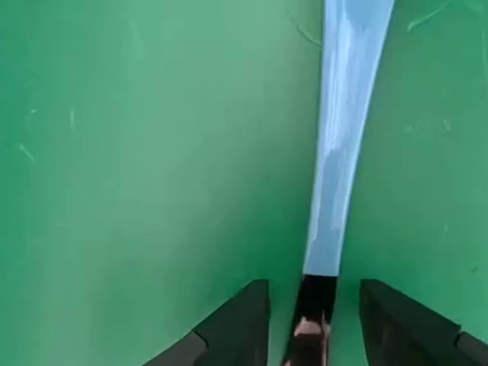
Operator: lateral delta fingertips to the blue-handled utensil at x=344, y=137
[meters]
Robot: Right by 0.004 m
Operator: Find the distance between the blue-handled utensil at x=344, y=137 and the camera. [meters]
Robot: Around 0.099 m
